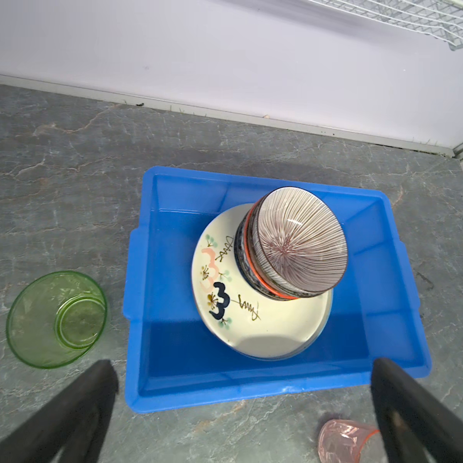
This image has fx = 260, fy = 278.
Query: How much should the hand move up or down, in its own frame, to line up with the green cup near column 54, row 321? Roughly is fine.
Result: Move the gripper 6 in down.
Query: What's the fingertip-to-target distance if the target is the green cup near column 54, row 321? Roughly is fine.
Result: That's about 13 in.
